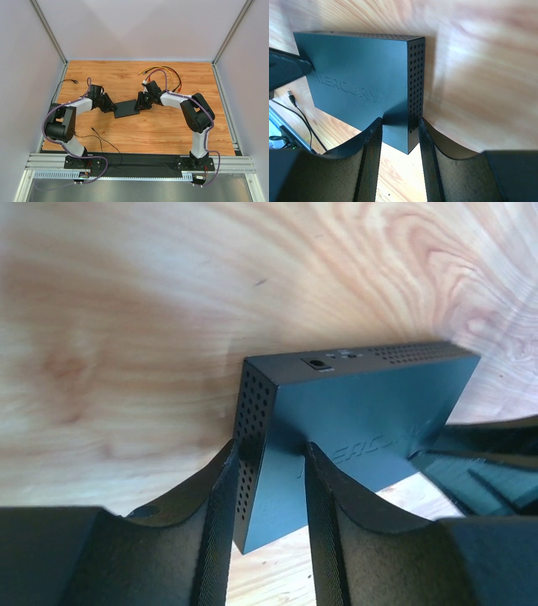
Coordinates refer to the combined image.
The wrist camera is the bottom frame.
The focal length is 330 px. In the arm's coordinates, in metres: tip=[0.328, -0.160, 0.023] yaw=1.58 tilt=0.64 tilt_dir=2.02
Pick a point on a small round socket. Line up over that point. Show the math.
Small round socket: at (318, 362)
Going straight down, the gripper lands at: (272, 451)
Offset right in the image ≈ 0.027 m
Offset up in the image ≈ 0.036 m
Image right, in the arm's axes = (cos(yaw), sin(yaw)) = (cos(1.58), sin(1.58)) = (-0.009, 1.000)
Image up, in the arm's axes = (-sin(yaw), cos(yaw)) = (-1.000, -0.009)
Move = offset right × image right + offset up × image up = 0.027 × (-0.009, 1.000) + 0.036 × (-1.000, -0.009) = (-0.036, 0.027) m
Goal = tip + move = (0.328, -0.160) + (-0.036, 0.027) = (0.292, -0.133) m
Distance to move = √((-0.036)² + 0.027²) = 0.045 m
Lined up before the move (within 0.02 m)? 0.045 ≥ 0.02, so no
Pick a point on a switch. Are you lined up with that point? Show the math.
Switch: at (371, 404)
Going straight down, the gripper lands at: (272, 451)
Offset right in the image ≈ 0.051 m
Offset up in the image ≈ 0.014 m
Image right, in the arm's axes = (cos(yaw), sin(yaw)) = (cos(1.58), sin(1.58)) = (-0.009, 1.000)
Image up, in the arm's axes = (-sin(yaw), cos(yaw)) = (-1.000, -0.009)
Move = offset right × image right + offset up × image up = 0.051 × (-0.009, 1.000) + 0.014 × (-1.000, -0.009) = (-0.014, 0.051) m
Goal = tip + move = (0.328, -0.160) + (-0.014, 0.051) = (0.314, -0.109) m
Distance to move = √((-0.014)² + 0.051²) = 0.053 m
Lined up (within 0.02 m)? 0.053 ≥ 0.02, so no
